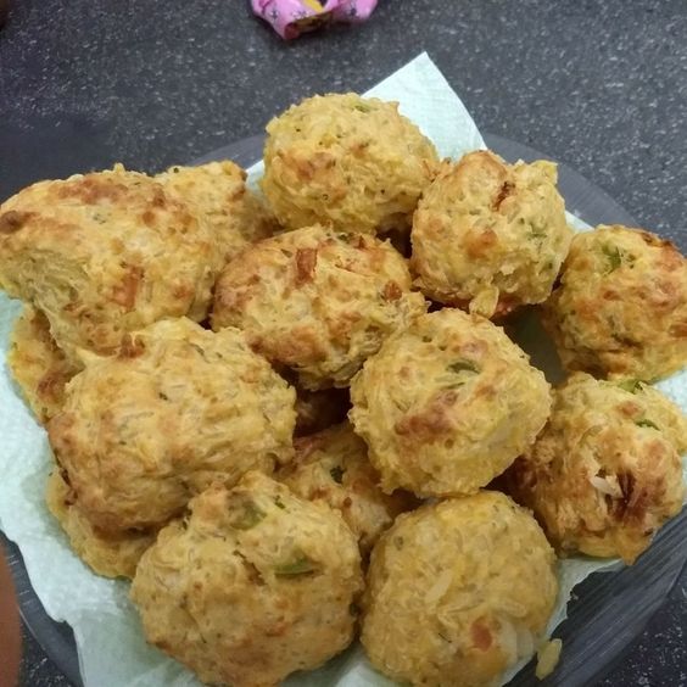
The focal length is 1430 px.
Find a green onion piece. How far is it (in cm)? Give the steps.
Pixel: (296, 567)
Edges: (274, 571), (313, 563)
Apparent span = √((313 - 274)² + (571 - 563)²) = 40 px
True span ≈ 1.0 cm
Distance = focal length × true span / apparent span = 1430 × 1.0 / 40 = 35.8 cm
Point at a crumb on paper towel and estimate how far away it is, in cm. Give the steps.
Pixel: (547, 658)
Edges: (539, 679), (556, 640)
Apparent span = √((556 - 539)² + (679 - 640)²) = 43 px
True span ≈ 1.2 cm
Distance = focal length × true span / apparent span = 1430 × 1.2 / 43 = 39.9 cm
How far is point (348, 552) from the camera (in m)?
0.382
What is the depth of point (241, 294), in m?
0.421
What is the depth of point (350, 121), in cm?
43.4
